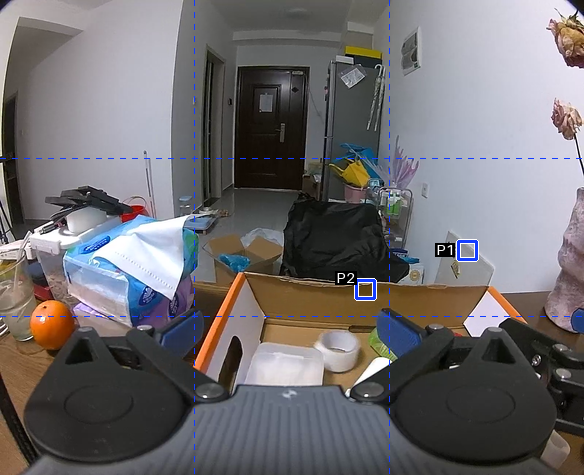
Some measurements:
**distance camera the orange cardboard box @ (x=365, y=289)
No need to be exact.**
About 0.3 metres

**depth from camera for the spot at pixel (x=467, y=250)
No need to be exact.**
About 1.0 metres

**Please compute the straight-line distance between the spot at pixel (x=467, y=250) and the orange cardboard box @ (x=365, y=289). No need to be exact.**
About 1.0 metres

